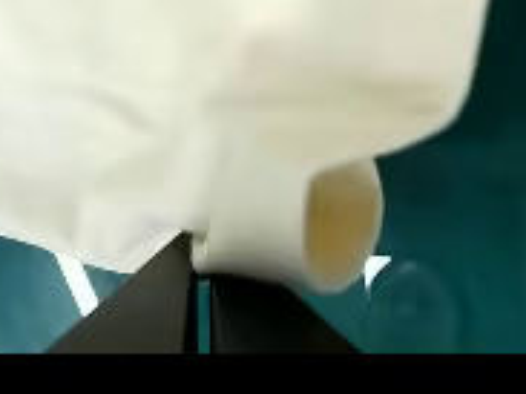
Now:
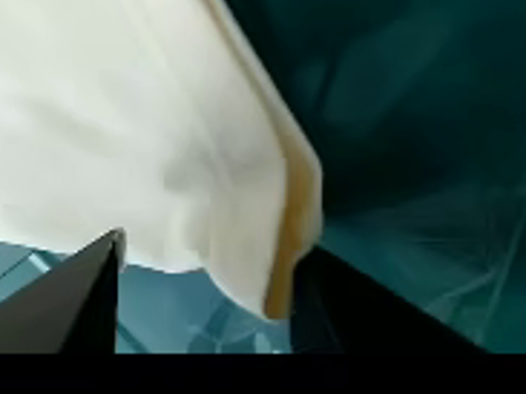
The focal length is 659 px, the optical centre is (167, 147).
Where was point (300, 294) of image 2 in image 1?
on the gripper
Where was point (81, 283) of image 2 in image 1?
on the gripper
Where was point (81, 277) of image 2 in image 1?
on the gripper
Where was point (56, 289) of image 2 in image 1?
on the gripper
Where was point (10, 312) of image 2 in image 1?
on the gripper
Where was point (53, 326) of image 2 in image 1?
on the gripper
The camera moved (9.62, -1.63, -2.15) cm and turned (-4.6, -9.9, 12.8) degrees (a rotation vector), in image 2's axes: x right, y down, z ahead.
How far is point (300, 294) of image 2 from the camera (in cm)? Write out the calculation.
In image 1: it moves with the camera, so can't triangulate
Depth by eye ≈ 14.4 cm
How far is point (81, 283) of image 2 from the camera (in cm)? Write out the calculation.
In image 1: it moves with the camera, so can't triangulate
Depth by eye ≈ 13.2 cm
